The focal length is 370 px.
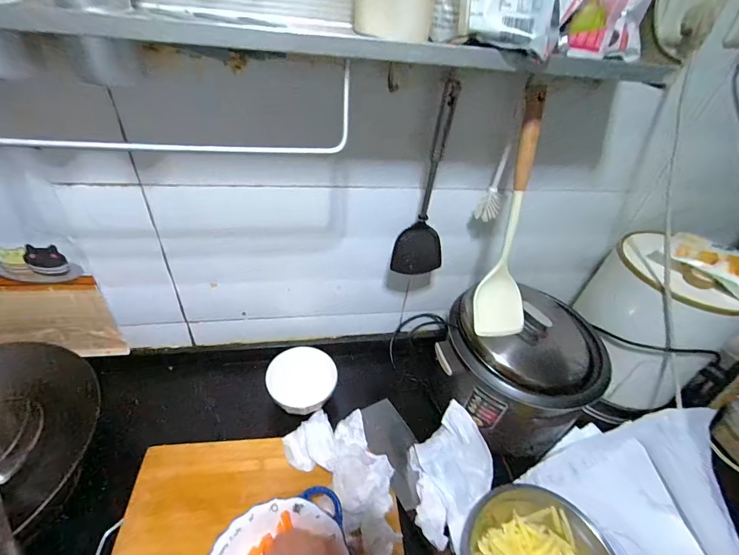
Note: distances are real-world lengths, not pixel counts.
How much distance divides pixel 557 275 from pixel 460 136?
521mm

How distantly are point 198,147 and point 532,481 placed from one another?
80.8 centimetres

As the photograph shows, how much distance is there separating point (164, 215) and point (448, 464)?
63.9cm

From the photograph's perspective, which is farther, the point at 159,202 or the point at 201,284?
the point at 201,284

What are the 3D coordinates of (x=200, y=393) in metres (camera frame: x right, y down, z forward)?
(-0.377, 0.259, 0.818)

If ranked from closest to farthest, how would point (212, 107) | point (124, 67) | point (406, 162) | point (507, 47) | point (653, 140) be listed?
point (507, 47), point (124, 67), point (212, 107), point (406, 162), point (653, 140)

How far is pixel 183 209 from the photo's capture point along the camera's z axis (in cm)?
59.9

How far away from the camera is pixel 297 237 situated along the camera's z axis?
2.198 ft

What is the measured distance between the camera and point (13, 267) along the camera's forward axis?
1.980 ft

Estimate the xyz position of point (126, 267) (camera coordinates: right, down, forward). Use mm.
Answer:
(-426, -17, 642)

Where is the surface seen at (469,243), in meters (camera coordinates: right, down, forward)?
(0.199, -0.067, 0.729)

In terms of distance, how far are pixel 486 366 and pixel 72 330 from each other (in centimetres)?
78.0

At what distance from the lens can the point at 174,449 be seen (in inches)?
25.49

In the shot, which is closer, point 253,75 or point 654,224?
point 253,75

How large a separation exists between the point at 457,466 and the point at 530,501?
130 millimetres

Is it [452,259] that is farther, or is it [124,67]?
[452,259]

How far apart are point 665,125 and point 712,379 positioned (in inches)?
20.93

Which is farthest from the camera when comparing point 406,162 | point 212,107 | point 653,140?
point 653,140

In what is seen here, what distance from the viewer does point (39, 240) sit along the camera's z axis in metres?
0.587

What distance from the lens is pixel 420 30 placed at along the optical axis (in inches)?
15.20

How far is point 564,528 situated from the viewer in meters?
0.610

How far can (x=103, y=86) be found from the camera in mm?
456

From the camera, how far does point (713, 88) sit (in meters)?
0.617
